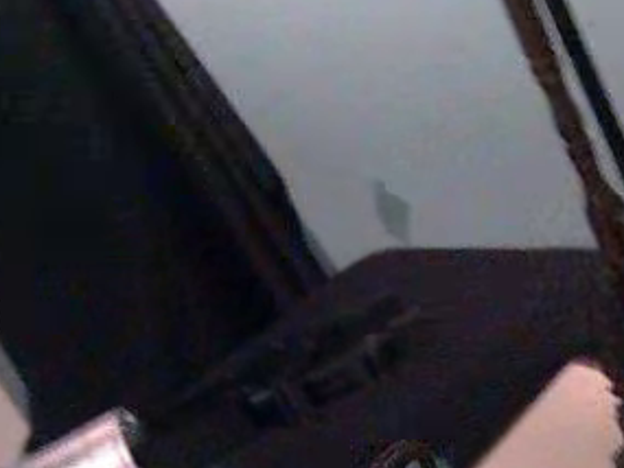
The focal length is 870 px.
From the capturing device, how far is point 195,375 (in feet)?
3.30

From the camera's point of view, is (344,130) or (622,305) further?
(344,130)

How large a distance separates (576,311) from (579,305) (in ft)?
0.04

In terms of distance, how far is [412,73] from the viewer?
2.393 ft

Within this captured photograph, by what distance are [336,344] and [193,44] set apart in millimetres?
682

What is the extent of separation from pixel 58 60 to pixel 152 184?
0.540 feet

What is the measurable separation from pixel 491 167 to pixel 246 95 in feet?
1.18

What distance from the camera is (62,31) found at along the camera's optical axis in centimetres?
97.5

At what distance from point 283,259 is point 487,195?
369 millimetres

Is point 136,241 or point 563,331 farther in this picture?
point 136,241

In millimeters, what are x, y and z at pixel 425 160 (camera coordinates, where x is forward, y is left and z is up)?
(790, -105, 66)

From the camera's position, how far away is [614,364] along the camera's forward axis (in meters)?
0.39

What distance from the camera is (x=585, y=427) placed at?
0.47m

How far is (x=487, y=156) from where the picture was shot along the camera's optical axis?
717 millimetres

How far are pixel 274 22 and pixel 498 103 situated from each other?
10.83 inches

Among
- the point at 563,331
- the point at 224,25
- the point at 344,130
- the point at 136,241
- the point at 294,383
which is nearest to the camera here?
the point at 294,383

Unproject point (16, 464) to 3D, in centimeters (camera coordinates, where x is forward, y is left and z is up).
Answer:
(38.5, 13.0, -10.3)

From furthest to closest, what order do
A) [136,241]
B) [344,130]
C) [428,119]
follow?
[136,241], [344,130], [428,119]

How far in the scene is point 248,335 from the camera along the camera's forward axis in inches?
41.15

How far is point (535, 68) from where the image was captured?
36.2cm

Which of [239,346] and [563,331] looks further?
[239,346]

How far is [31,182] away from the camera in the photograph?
94.1cm

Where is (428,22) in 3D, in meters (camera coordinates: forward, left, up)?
(0.676, -0.091, 0.163)
